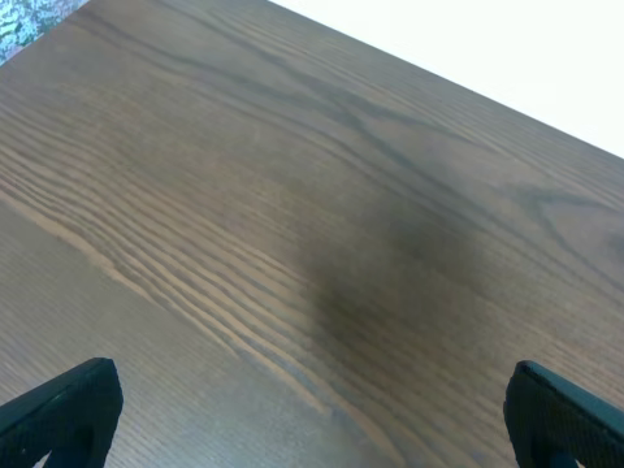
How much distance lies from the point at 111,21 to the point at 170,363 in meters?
0.387

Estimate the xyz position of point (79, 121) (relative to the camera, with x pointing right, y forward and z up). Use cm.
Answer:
(-22.3, 40.2, 10.8)

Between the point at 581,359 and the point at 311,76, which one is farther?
the point at 311,76

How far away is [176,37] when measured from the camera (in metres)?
0.458

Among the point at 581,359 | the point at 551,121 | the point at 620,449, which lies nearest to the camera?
the point at 620,449

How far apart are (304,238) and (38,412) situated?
292 millimetres

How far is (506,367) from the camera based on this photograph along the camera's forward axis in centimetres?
31.7

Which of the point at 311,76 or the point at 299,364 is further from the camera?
the point at 311,76

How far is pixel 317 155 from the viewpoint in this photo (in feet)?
1.299

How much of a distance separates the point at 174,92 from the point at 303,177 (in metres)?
0.163

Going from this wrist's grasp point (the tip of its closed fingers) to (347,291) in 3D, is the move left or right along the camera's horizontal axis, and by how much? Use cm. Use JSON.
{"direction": "right", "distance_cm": 3.0}

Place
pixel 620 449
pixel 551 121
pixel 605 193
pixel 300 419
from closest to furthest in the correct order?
pixel 620 449
pixel 300 419
pixel 605 193
pixel 551 121

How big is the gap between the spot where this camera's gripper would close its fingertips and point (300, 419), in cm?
22.1

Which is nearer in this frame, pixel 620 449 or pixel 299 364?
pixel 620 449

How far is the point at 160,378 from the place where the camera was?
30.2cm

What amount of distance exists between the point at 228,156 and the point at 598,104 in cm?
34.8

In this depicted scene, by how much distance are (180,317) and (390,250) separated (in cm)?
17.8

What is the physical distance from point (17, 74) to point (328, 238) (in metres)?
0.362

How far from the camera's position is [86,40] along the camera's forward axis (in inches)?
17.72

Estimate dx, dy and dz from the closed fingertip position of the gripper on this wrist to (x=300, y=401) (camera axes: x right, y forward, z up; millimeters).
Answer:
(-7, 204, -85)

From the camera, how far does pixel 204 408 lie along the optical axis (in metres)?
0.294

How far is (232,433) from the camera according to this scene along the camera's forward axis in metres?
0.288

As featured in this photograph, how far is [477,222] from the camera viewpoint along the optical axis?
0.371 m

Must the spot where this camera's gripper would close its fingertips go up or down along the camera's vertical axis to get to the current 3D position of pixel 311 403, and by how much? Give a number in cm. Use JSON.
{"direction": "down", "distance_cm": 8.7}

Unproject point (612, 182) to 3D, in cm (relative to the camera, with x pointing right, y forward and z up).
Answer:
(28.5, 39.7, 4.9)

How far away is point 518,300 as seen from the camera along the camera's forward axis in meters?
0.341

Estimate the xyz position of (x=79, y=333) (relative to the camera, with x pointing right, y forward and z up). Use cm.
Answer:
(-17.4, 31.3, -7.5)
